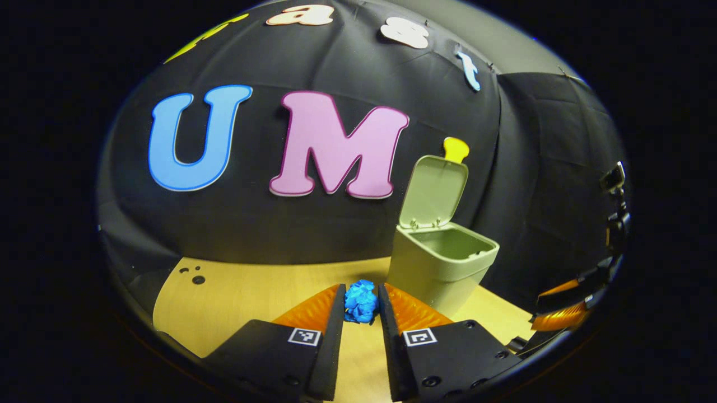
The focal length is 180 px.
So which is further, point [338, 333] or point [278, 196]? Of the pair point [338, 333] and point [278, 196], the one farther out is point [278, 196].
How far does point [296, 108] lie from the point of view of this shot? In camera coordinates, point [296, 108] has a depth of 35.2 centimeters.
Checking: how far is point [338, 333] from point [278, 196]? The distance separating point [338, 333] and point [278, 196] is roughly 42.9 centimeters.
I'd like to know the distance between point [457, 210] and point [492, 227]. As the crow flies, point [457, 210] to point [492, 227] is 27.1 centimeters.
Depth check: is point [327, 227] in front of point [455, 238] from the camera's point of view? (Y/N) N
Depth of point [457, 210] from the viewer? Measured from the camera, point [457, 210] is 74.3 centimeters away.
